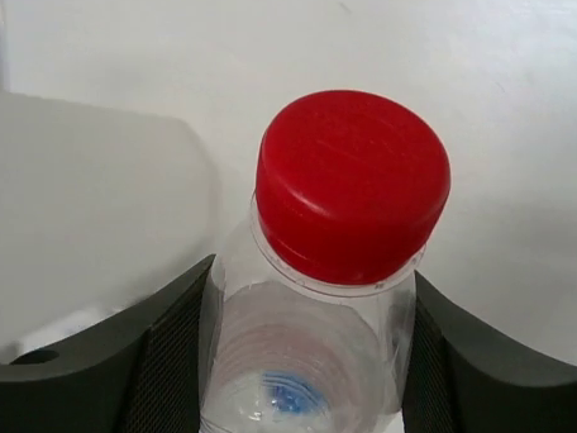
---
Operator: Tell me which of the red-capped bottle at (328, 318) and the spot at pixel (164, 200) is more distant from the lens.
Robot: The spot at pixel (164, 200).
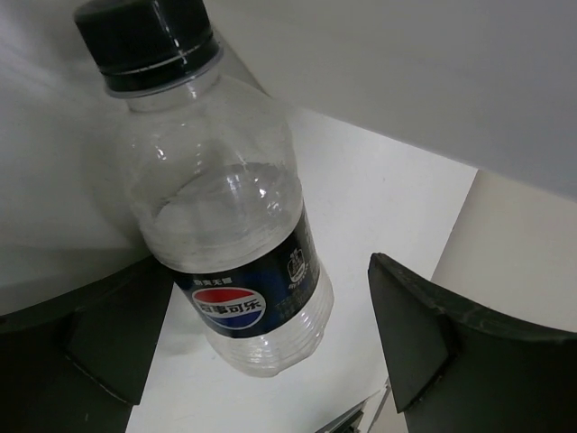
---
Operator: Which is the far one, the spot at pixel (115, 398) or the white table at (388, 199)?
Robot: The white table at (388, 199).
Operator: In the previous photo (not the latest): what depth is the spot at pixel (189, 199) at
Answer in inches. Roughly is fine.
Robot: 18 inches.
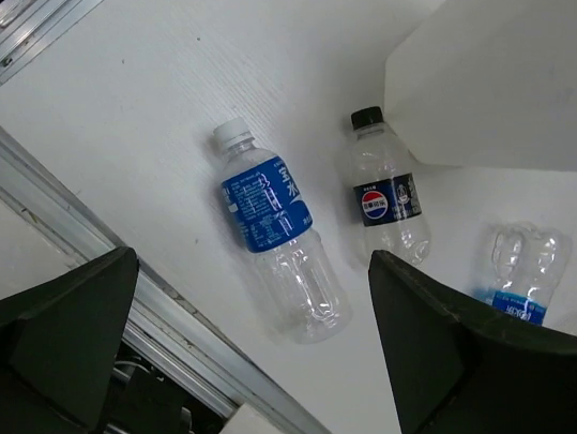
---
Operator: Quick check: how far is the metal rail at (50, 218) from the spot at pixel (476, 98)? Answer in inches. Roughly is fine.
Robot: 14 inches.
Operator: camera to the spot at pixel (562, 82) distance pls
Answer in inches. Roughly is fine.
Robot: 10 inches.
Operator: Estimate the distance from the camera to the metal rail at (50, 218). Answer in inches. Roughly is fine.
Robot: 14 inches.
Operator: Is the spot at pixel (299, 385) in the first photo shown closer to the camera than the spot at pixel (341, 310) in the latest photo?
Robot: Yep.
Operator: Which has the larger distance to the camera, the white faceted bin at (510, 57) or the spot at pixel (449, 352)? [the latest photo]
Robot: The white faceted bin at (510, 57).
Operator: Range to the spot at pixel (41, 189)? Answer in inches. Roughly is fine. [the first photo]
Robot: 13 inches.
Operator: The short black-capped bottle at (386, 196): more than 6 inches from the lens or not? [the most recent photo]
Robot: Yep.
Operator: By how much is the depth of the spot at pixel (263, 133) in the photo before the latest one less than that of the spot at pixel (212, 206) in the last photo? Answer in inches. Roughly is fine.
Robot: 11 inches.
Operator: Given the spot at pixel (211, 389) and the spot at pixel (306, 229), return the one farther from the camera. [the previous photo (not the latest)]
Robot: The spot at pixel (211, 389).
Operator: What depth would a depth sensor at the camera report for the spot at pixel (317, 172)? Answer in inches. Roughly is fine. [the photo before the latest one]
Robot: 9 inches.
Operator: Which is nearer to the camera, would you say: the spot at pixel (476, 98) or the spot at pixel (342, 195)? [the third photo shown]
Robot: The spot at pixel (476, 98).
